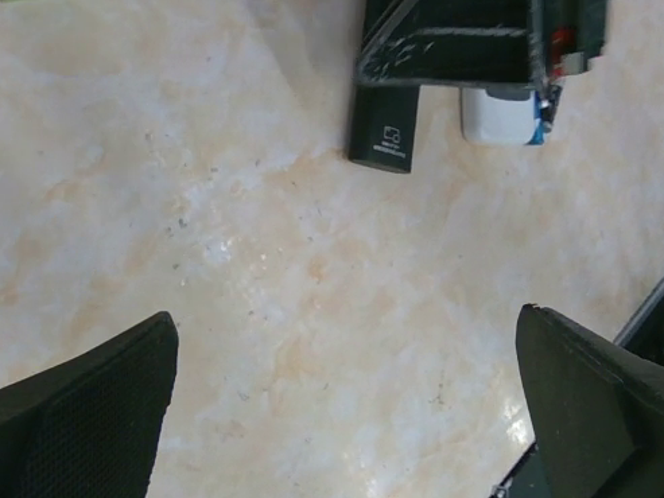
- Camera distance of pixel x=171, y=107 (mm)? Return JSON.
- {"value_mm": 254}
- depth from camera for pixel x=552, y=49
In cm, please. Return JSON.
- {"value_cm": 22.0}
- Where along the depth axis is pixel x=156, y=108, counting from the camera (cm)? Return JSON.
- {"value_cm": 25.1}
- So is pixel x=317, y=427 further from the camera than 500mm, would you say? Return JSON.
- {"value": false}
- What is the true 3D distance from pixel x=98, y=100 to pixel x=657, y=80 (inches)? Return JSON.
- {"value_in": 17.9}
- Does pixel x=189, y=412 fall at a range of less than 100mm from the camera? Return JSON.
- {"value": false}
